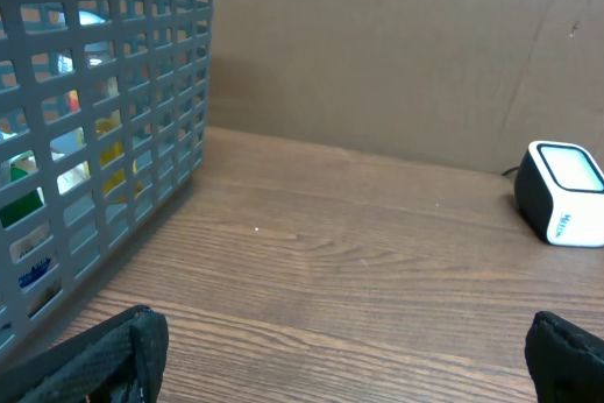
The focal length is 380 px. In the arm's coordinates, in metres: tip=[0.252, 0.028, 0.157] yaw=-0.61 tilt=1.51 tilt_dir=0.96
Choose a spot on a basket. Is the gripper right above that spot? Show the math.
Basket: pixel (66, 156)
Spot straight below the gripper: below the picture
Offset right in the picture ~ -0.164 m
Offset up in the picture ~ 0.143 m
Picture right, in the arm's axes = (cos(yaw), sin(yaw)) = (cos(-0.61), sin(-0.61)) = (0.820, -0.573)
Picture up, in the arm's axes = (-sin(yaw), cos(yaw)) = (0.573, 0.820)
Move = offset right * picture right + offset up * picture up = -0.164 * (0.820, -0.573) + 0.143 * (0.573, 0.820) = (-0.053, 0.211) m
Goal = tip + move = (0.252, 0.028) + (-0.053, 0.211) = (0.199, 0.239) m
Length of the move = sqrt((-0.053)**2 + 0.211**2) = 0.218 m
Lined up (within 0.02 m)? 0.218 >= 0.02, so no
